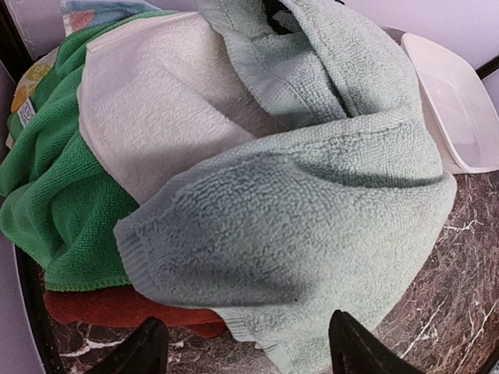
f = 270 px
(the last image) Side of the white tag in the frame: left.
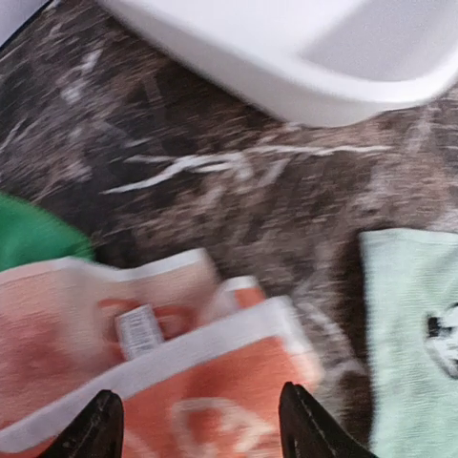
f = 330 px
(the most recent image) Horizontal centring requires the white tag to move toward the right.
